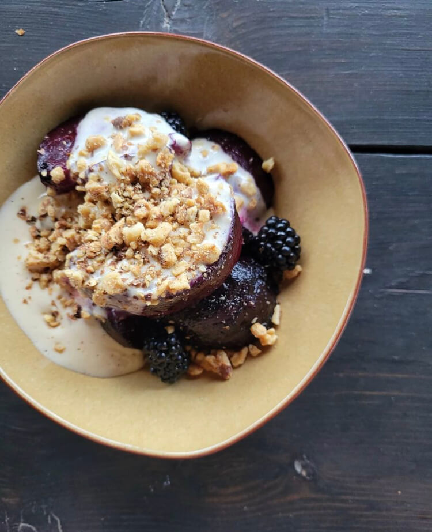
measured depth of the halved beet at (x=179, y=297) (centimeters) = 29
range to the crushed walnut piece at (x=215, y=363) (centimeters) = 32
camera range to the blackberry at (x=277, y=244) (centimeters) = 31
depth of the spot at pixel (x=196, y=46) (centimeters) = 30
distance camera to the spot at pixel (x=393, y=282) (centimeters) = 34
the spot at pixel (x=164, y=442) camera distance (centimeters) = 30
